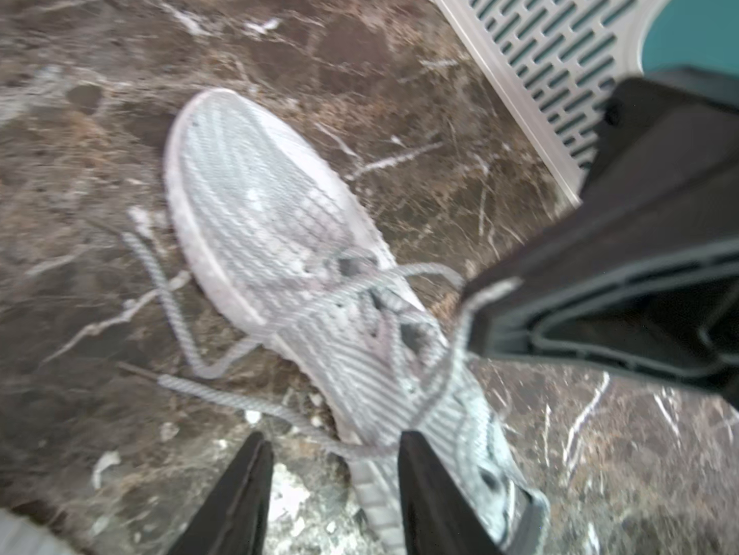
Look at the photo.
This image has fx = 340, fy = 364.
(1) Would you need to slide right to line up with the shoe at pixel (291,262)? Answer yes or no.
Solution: no
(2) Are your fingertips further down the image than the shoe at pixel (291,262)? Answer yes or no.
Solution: Yes.
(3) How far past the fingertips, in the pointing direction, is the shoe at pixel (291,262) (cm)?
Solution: Close to 7 cm.
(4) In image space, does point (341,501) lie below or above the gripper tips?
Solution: Point (341,501) appears below the gripper tips in the picture.
